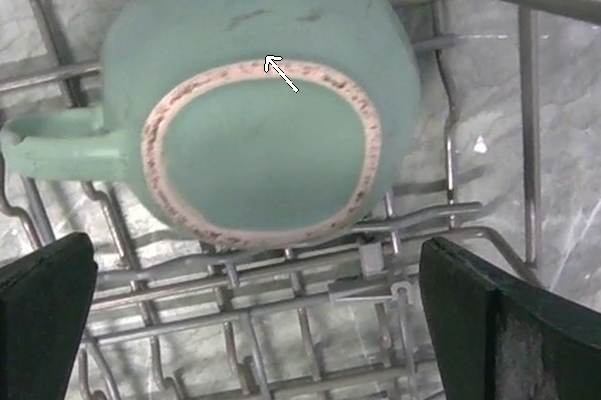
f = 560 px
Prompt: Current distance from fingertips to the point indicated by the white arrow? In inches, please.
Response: 2.2

